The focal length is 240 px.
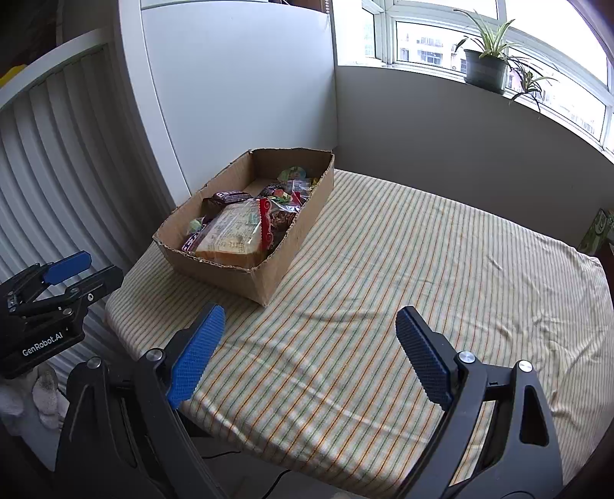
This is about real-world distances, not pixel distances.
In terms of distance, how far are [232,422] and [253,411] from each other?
23mm

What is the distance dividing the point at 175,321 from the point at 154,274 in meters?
0.096

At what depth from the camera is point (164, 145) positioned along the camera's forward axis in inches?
11.71

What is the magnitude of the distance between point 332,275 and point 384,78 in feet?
2.187

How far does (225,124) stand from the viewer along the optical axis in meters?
0.397

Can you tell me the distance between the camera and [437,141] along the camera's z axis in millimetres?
623

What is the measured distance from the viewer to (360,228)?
31.5cm

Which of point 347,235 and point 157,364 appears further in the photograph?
point 347,235

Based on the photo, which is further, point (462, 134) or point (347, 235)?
point (462, 134)

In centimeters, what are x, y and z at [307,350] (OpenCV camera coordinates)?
(0.0, 10.0, 20.1)

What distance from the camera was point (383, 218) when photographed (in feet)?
1.066

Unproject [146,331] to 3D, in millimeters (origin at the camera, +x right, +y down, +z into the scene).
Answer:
(-191, 106, 218)

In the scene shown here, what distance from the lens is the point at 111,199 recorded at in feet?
1.114

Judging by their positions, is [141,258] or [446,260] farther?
[141,258]

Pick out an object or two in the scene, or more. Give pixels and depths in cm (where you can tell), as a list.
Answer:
- potted plant (487, 65)
- open cardboard box (276, 276): 23.8 cm
- striped tablecloth (403, 269): 26.2 cm

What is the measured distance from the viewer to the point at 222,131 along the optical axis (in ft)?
1.303

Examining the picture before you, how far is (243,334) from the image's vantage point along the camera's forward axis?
0.215m

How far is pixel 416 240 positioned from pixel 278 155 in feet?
0.882
